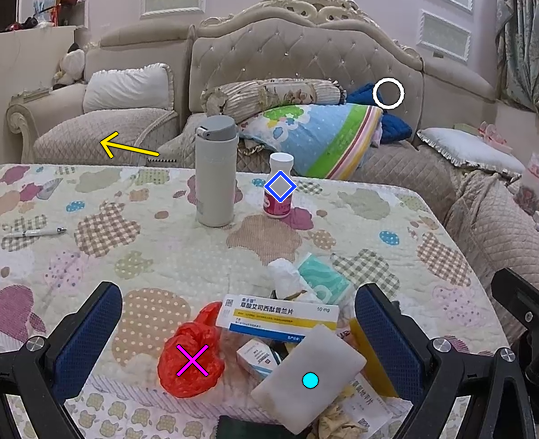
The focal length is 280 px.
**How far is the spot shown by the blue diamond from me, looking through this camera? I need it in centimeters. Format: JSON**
{"value_cm": 45.9}

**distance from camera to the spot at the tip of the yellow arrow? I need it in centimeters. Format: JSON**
{"value_cm": 105.4}

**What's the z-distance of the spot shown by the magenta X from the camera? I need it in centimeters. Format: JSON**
{"value_cm": 21.4}

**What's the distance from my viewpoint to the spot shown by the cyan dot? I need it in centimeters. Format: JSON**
{"value_cm": 19.5}

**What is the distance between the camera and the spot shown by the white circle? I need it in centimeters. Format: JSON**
{"value_cm": 141.8}

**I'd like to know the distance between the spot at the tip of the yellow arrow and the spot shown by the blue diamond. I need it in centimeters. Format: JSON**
{"value_cm": 101.4}

